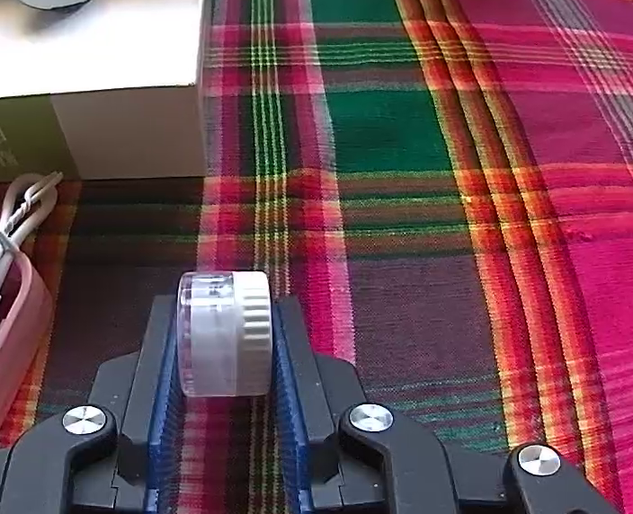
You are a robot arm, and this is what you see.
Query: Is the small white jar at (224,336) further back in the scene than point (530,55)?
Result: No
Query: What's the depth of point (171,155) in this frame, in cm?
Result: 14.3 centimeters
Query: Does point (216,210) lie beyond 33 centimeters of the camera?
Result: No
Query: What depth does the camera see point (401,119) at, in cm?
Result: 17.5 centimeters
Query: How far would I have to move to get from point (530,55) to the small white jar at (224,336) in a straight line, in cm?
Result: 16.8 centimeters
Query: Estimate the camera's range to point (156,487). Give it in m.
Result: 0.074 meters
